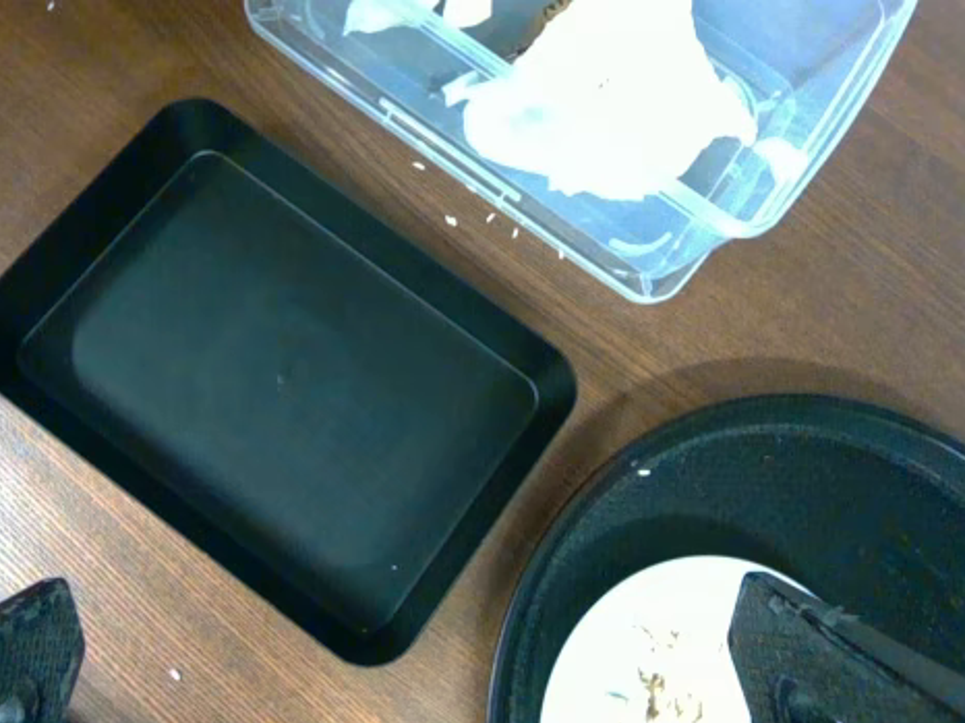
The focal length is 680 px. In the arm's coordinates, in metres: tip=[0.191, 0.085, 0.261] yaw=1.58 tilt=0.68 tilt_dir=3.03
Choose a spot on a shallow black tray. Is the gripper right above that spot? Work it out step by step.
Shallow black tray: pixel (315, 402)
Where the gripper would land: (362, 548)
Gap right in the picture ≈ -0.028 m
Gap up in the picture ≈ 0.078 m
Picture right, in the arm's axes = (cos(yaw), sin(yaw)) = (cos(1.58), sin(1.58)) = (-0.009, 1.000)
Picture up, in the arm's axes = (-sin(yaw), cos(yaw)) = (-1.000, -0.009)
Move = gap right × picture right + gap up × picture up = -0.028 × (-0.009, 1.000) + 0.078 × (-1.000, -0.009) = (-0.078, -0.029) m
Target = tip + move = (0.191, 0.085) + (-0.078, -0.029) = (0.113, 0.056) m
Distance to move = √((-0.078)² + (-0.029)²) = 0.083 m
Lined up (within 0.02 m)? 0.083 ≥ 0.02, so no
